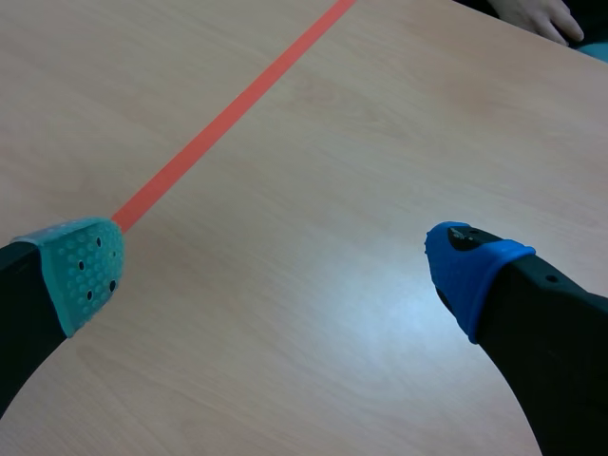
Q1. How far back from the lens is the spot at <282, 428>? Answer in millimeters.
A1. It's 256 millimeters away.

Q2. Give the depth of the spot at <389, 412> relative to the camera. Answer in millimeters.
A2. 267 millimeters, roughly.

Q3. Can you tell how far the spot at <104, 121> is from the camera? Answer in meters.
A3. The depth is 0.368 meters.

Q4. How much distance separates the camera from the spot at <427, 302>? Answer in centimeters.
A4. That's 31.1 centimeters.

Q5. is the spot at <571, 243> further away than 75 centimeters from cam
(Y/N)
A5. N

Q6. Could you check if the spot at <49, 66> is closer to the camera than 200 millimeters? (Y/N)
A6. N

